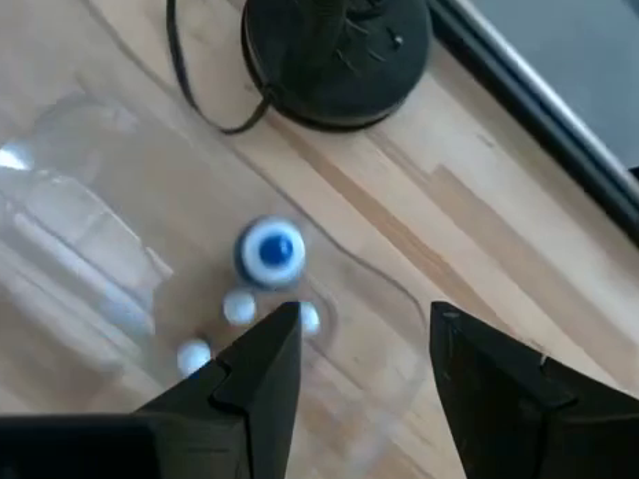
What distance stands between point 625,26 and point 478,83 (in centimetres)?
122.7

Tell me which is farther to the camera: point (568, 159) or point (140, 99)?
point (568, 159)

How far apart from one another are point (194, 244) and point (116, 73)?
0.118 meters

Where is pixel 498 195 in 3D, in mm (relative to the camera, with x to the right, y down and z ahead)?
(137, -34, 337)

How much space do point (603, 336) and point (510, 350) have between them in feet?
1.119

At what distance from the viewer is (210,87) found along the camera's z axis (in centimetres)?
29.3

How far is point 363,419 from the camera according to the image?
0.985 feet

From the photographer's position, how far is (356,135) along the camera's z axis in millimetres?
314

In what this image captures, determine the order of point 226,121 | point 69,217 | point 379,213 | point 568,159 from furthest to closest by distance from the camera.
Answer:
1. point 568,159
2. point 379,213
3. point 226,121
4. point 69,217

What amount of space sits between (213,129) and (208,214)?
0.184 feet

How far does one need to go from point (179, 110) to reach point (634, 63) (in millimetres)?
1385

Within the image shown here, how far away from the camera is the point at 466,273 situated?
326 millimetres

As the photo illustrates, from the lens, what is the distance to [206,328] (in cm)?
28.2

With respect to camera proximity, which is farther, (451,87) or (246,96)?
(451,87)

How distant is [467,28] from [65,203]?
29.9 cm

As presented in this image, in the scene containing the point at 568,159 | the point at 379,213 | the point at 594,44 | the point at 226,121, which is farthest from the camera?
the point at 594,44

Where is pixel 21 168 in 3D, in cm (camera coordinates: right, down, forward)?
(-17.6, -4.2, 26.4)

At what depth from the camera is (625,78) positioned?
119.2 centimetres

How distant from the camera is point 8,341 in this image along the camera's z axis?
256 mm

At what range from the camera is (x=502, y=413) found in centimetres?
7.0

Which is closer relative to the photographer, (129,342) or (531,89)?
(129,342)

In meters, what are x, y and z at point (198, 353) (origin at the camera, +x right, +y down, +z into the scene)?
(-0.067, 0.064, 0.248)

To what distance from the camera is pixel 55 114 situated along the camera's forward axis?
0.271 m
